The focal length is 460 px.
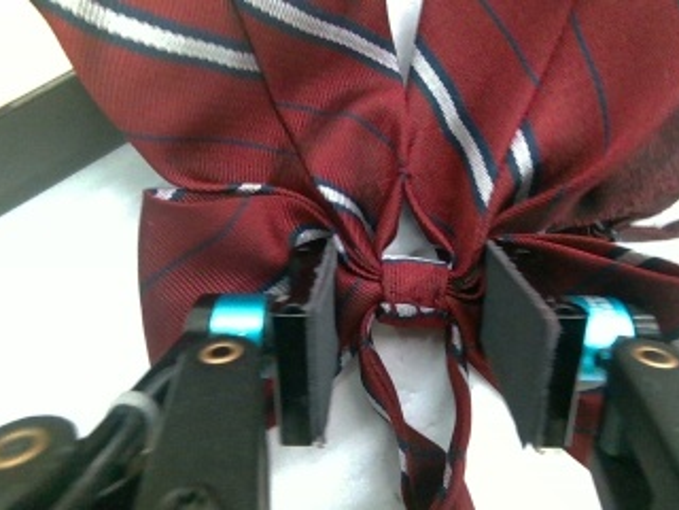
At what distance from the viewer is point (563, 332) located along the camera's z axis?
66mm

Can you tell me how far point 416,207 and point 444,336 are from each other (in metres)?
0.037

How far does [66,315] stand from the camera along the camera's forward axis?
0.368 feet

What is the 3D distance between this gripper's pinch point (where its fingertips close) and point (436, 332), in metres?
0.015

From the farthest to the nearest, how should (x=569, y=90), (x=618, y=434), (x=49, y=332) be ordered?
(x=49, y=332) → (x=569, y=90) → (x=618, y=434)

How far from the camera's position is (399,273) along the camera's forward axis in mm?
87

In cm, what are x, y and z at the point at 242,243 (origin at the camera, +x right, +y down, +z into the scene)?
(-1.8, -0.2, 8.6)

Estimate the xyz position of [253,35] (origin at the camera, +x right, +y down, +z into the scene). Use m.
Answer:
(-0.014, -0.037, 0.079)

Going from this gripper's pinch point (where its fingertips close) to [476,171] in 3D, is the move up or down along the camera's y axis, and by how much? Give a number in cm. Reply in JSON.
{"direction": "up", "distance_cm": 2.3}

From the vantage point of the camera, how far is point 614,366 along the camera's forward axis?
6.0cm

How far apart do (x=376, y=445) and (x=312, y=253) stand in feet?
0.182

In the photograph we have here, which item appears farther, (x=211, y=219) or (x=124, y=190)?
(x=124, y=190)

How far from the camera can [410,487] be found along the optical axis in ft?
0.313

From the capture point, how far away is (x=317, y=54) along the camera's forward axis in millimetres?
84

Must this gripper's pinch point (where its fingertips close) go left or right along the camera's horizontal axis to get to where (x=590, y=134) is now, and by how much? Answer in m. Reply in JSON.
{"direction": "right", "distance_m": 0.030}

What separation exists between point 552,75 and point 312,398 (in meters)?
0.071

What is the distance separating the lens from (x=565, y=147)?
0.082 m

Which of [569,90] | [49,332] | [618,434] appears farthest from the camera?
[49,332]

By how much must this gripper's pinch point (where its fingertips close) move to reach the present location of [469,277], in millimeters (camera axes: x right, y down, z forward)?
(9, -3, -25)

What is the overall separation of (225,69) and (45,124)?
40mm

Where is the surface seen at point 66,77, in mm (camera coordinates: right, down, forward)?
(-44, -29, 76)

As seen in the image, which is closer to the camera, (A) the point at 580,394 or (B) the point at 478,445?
(A) the point at 580,394

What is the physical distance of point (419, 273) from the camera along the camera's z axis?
8.7cm

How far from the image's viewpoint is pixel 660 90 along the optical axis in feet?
0.242

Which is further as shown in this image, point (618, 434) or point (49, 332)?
point (49, 332)

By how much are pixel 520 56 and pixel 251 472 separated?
79 mm
